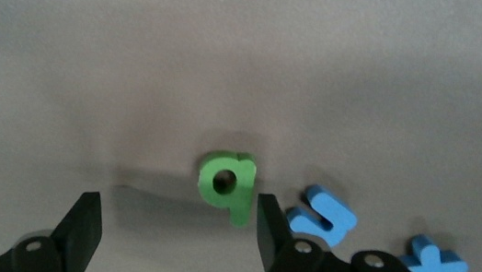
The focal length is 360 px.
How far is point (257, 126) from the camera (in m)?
0.155
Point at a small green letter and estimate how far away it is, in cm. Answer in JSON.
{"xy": [227, 171], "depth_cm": 15.6}
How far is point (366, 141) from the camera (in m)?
0.156
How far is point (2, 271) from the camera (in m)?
0.106
